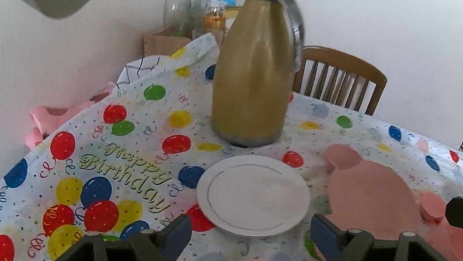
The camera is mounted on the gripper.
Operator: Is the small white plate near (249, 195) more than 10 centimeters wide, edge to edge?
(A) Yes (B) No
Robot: (A)
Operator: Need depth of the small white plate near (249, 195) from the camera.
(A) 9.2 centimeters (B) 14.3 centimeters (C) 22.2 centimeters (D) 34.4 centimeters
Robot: (D)
